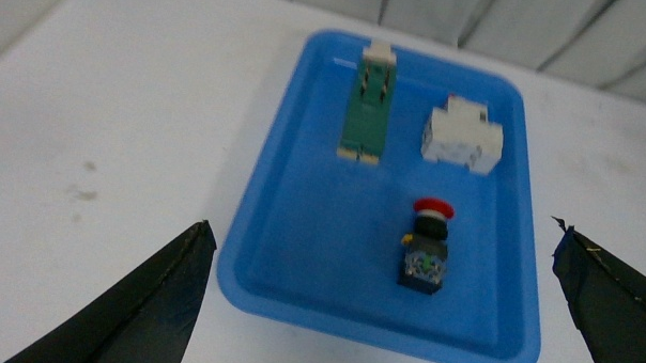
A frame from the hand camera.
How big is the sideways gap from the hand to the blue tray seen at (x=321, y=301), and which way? That's 2.5 cm left.
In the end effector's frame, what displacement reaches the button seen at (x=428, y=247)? I'd say 6.4 cm right, 18.8 cm down and 18.4 cm forward.
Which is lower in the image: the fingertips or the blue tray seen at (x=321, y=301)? The blue tray seen at (x=321, y=301) is lower in the image.
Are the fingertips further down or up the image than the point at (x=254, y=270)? In the image, the fingertips appear further up.
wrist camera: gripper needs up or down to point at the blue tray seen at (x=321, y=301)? Move down in the image.
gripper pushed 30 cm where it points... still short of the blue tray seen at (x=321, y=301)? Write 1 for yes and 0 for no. 0
